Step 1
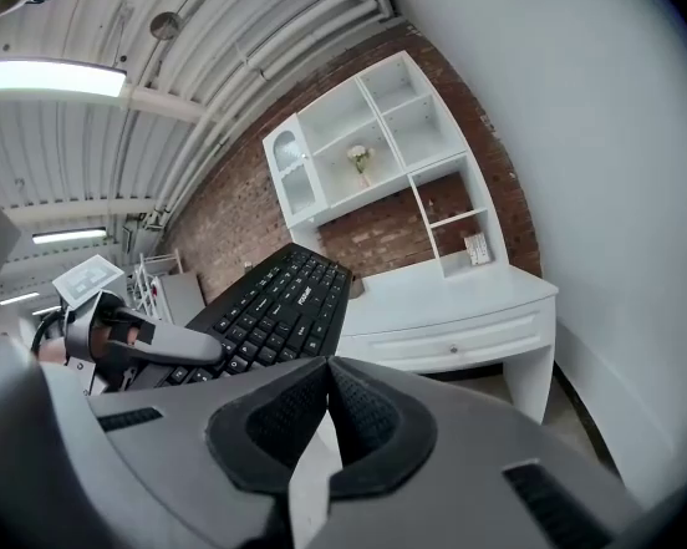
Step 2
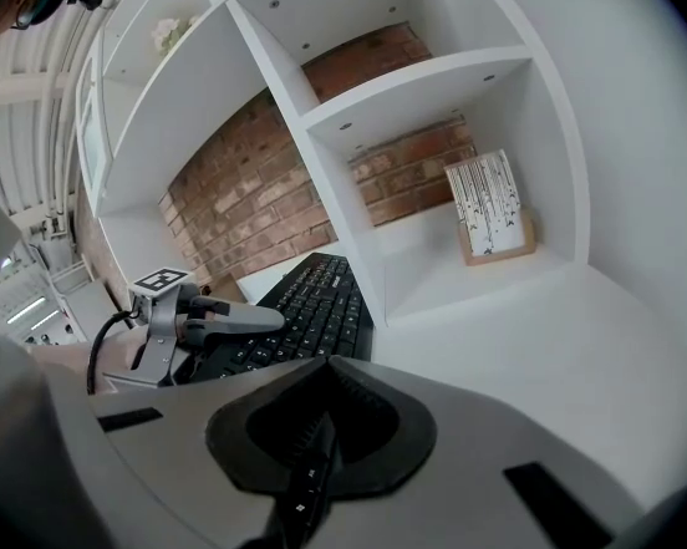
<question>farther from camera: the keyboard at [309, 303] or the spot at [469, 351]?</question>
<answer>the keyboard at [309, 303]</answer>
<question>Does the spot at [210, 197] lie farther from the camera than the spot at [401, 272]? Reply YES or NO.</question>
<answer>YES</answer>
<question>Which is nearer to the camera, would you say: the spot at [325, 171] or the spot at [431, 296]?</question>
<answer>the spot at [325, 171]</answer>
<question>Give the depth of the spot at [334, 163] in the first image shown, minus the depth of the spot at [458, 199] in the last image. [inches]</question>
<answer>33.3 in</answer>
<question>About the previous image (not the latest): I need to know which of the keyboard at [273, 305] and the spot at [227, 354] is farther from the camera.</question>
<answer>the keyboard at [273, 305]</answer>
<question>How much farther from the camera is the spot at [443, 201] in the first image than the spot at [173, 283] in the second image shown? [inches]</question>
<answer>32.8 in</answer>
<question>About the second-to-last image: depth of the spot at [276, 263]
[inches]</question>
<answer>11.2 in</answer>
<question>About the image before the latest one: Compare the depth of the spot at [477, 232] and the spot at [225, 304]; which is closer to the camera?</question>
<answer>the spot at [225, 304]</answer>
